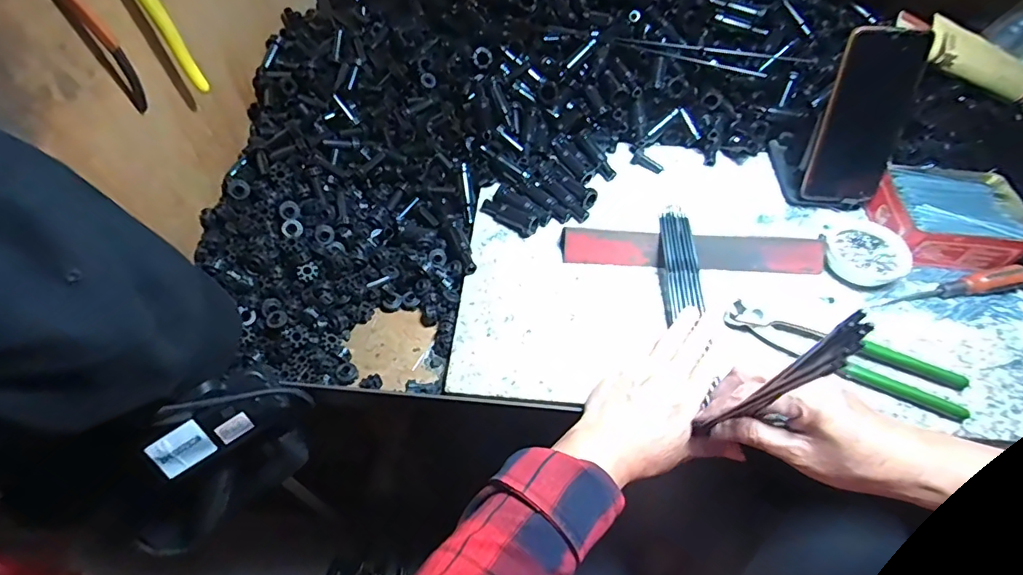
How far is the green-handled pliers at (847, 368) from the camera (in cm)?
44.5
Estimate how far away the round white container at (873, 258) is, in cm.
50.4
